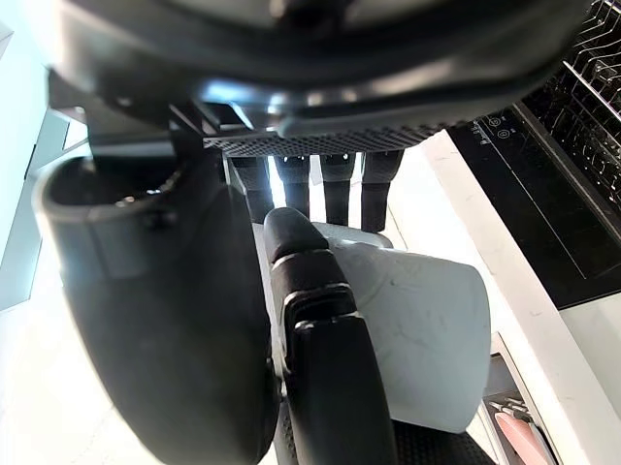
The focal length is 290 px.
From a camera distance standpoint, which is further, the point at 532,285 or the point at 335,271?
the point at 532,285

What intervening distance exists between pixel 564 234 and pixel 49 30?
43.3 centimetres

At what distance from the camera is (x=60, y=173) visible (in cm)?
4.2

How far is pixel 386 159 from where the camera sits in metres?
0.113

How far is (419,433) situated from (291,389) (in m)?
0.042

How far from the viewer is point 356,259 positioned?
0.308 feet

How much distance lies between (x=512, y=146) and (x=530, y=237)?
135 millimetres

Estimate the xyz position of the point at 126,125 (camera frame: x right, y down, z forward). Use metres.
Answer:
(-0.031, -0.018, 0.047)

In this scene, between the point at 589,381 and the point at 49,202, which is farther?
the point at 589,381

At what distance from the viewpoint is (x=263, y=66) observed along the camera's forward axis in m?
0.044

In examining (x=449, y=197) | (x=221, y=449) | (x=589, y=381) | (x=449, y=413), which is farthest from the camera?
(x=449, y=197)

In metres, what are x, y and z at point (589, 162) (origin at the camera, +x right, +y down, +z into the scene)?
(0.344, -0.094, 0.359)

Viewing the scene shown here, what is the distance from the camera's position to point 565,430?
0.816 feet

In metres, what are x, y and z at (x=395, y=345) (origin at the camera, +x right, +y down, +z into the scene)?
(0.023, 0.031, 0.084)

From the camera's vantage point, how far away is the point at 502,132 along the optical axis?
15.89 inches

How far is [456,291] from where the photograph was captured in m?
0.092

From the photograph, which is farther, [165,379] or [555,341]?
[555,341]

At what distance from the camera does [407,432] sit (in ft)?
0.267

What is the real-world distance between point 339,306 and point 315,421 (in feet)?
0.081

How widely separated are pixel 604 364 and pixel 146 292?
1.300 feet

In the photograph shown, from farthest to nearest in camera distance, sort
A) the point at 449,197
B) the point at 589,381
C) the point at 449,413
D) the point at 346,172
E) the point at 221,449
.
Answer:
the point at 449,197 → the point at 589,381 → the point at 346,172 → the point at 449,413 → the point at 221,449

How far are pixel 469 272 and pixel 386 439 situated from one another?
0.060 m

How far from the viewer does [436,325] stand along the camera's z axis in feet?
0.283
